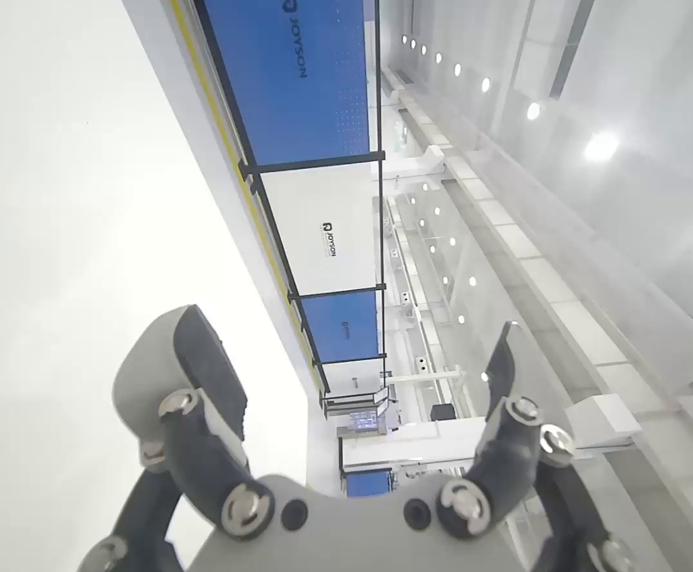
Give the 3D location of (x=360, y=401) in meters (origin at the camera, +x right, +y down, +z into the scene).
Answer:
(0.192, 1.548, 3.854)

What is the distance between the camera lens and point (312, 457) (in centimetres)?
300.6

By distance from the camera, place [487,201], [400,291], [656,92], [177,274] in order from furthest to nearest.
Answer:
1. [400,291]
2. [487,201]
3. [656,92]
4. [177,274]

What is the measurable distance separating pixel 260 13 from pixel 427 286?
5360 mm

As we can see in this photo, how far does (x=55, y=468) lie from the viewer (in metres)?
0.183

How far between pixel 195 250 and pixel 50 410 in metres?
0.244

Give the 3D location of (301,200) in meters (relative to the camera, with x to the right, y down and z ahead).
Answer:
(-0.349, -0.665, 2.381)

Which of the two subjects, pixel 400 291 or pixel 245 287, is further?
pixel 400 291

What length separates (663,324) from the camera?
2.559 meters

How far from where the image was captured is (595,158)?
3209 millimetres

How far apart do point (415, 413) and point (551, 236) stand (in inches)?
133.73

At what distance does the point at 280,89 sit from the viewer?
2.069 meters

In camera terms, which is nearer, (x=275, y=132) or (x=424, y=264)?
(x=275, y=132)

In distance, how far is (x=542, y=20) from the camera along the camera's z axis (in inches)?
148.44

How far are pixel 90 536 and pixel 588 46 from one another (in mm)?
4999

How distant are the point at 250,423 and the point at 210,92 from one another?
2.168 metres

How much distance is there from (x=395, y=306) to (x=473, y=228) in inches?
79.77

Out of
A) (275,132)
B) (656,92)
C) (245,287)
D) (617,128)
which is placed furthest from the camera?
(617,128)

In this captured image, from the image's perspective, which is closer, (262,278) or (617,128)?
(262,278)

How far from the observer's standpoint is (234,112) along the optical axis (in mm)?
2169

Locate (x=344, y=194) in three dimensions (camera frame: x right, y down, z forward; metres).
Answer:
(-0.012, -0.707, 2.346)

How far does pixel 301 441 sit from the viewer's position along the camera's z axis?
0.842 meters

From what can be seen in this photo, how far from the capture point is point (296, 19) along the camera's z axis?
72.11 inches
